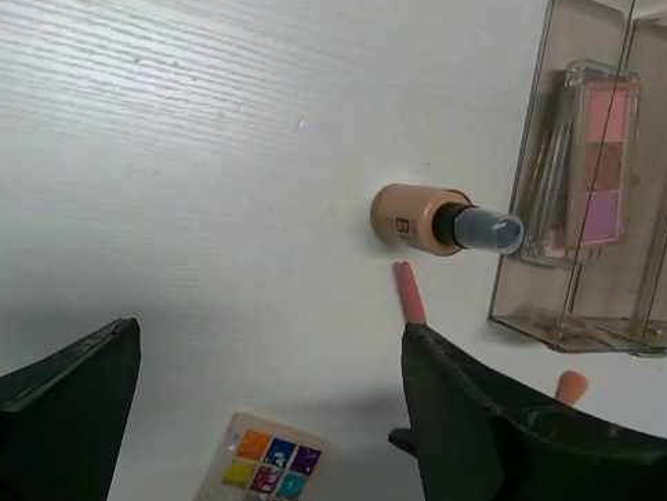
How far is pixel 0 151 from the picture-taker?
240 millimetres

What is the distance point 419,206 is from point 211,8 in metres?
0.147

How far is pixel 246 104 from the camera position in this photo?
11.40 inches

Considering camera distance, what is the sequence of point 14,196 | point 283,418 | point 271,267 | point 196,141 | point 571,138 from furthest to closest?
point 571,138, point 283,418, point 271,267, point 196,141, point 14,196

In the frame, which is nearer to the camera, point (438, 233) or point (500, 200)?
point (438, 233)

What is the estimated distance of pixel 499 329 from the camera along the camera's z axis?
398 mm

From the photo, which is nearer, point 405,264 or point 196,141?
point 196,141

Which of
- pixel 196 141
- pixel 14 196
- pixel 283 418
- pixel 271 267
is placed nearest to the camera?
pixel 14 196

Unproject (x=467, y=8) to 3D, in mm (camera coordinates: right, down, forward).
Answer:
(81, -147, 341)

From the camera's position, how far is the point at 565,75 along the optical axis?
38.1 centimetres

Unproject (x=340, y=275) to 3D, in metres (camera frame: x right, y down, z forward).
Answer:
(0.004, 0.015, 0.332)

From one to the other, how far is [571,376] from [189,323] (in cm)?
30.6

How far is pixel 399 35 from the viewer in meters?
0.324

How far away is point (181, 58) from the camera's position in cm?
27.1

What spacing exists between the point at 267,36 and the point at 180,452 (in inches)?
9.33

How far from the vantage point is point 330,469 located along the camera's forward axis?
0.353m

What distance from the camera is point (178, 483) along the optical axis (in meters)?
0.307

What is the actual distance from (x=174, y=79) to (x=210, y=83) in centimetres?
1.9

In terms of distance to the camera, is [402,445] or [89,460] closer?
[89,460]

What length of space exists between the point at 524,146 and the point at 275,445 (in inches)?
10.06

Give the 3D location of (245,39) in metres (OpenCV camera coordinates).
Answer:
(-0.046, -0.110, 0.284)

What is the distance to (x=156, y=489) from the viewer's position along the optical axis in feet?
0.989

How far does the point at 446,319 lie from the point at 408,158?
11.4cm
